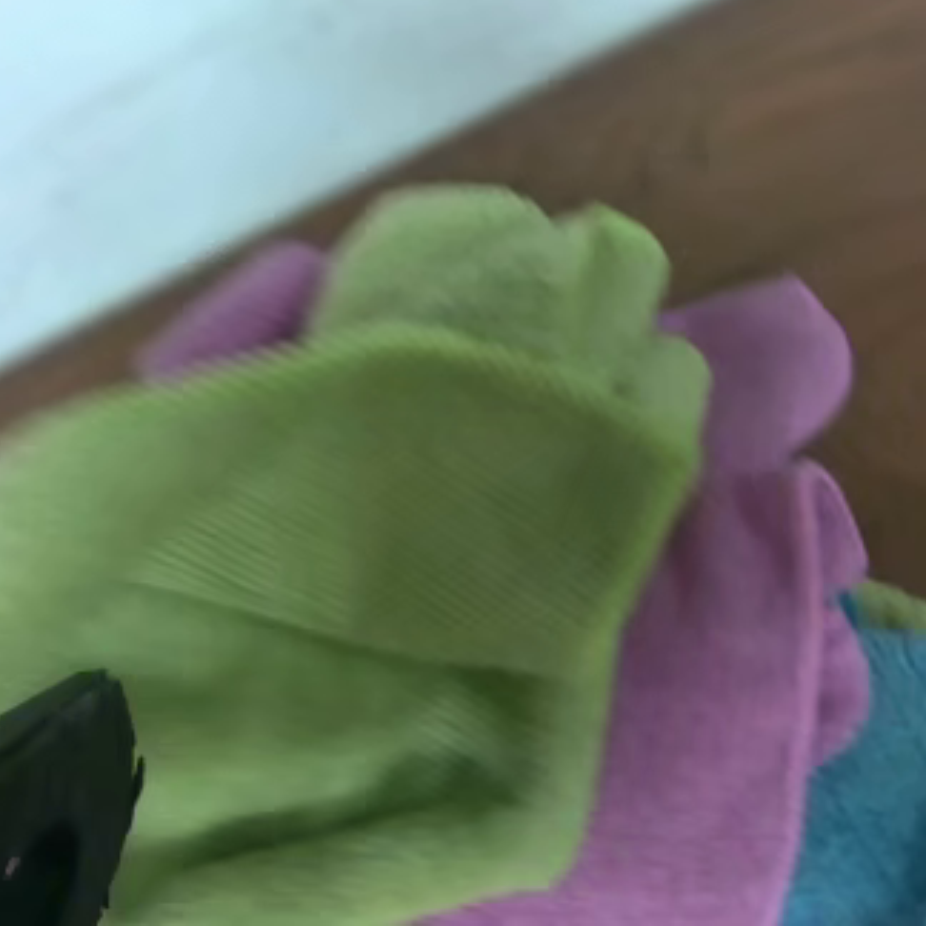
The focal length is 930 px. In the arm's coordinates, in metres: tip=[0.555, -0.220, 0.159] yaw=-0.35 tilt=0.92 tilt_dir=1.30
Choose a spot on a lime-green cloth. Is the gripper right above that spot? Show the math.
Lime-green cloth: pixel (330, 535)
Going straight down, the gripper lands at: (583, 807)
Error right in the image ~ -0.040 m
Error up in the image ~ 0.040 m
Image right, in the arm's axes = (cos(yaw), sin(yaw)) = (cos(-0.35), sin(-0.35)) = (0.939, -0.343)
Image up, in the arm's axes = (-sin(yaw), cos(yaw)) = (0.343, 0.939)
Move = error right * image right + error up * image up = -0.040 * (0.939, -0.343) + 0.040 * (0.343, 0.939) = (-0.024, 0.051) m
New position = tip + move = (0.555, -0.220) + (-0.024, 0.051) = (0.531, -0.169) m
Distance to move = sqrt((-0.024)**2 + 0.051**2) = 0.056 m
Lined up (within 0.02 m)? 0.056 >= 0.02, so no
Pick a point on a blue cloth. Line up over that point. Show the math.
Blue cloth: pixel (895, 867)
Going straight down, the gripper lands at: (583, 807)
Error right in the image ~ 0.062 m
Error up in the image ~ -0.008 m
Image right, in the arm's axes = (cos(yaw), sin(yaw)) = (cos(-0.35), sin(-0.35)) = (0.939, -0.343)
Image up, in the arm's axes = (-sin(yaw), cos(yaw)) = (0.343, 0.939)
Move = error right * image right + error up * image up = 0.062 * (0.939, -0.343) + (-0.008) * (0.343, 0.939) = (0.055, -0.029) m
New position = tip + move = (0.555, -0.220) + (0.055, -0.029) = (0.610, -0.249) m
Distance to move = sqrt(0.055**2 + (-0.029)**2) = 0.062 m
Lined up to begin with (within 0.02 m)? 0.062 >= 0.02, so no
